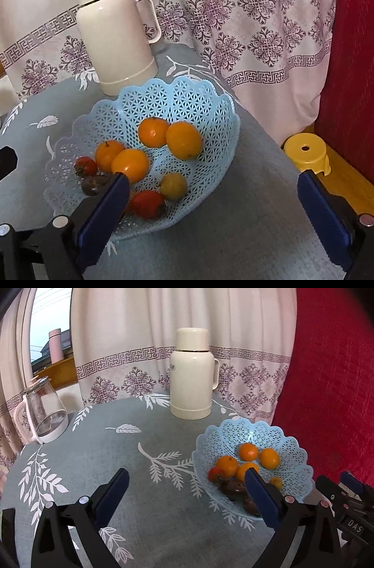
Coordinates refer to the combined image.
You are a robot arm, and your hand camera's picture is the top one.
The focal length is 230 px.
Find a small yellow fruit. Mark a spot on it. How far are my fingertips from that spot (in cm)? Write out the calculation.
Where the fingertips would meet: pixel (215, 172), depth: about 12.9 cm
Small yellow fruit: pixel (174, 184), depth: about 19.6 cm
Forward = object depth - fingertip depth = 19.6 - 12.9 = 6.7 cm
Right of the fingertips: about -3.6 cm
Down from the fingertips: about 3.1 cm
Total distance = sqrt(forward^2 + right^2 + down^2) = sqrt(6.7^2 + (-3.6)^2 + 3.1^2) = 8.2 cm
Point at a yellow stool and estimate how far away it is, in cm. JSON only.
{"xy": [307, 154], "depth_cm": 94.7}
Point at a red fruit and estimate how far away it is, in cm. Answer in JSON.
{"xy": [147, 204], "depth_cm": 17.5}
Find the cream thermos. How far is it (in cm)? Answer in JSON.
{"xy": [112, 28], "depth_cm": 35.5}
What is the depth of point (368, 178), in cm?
86.2
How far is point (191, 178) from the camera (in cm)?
22.5
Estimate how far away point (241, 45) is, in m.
0.781
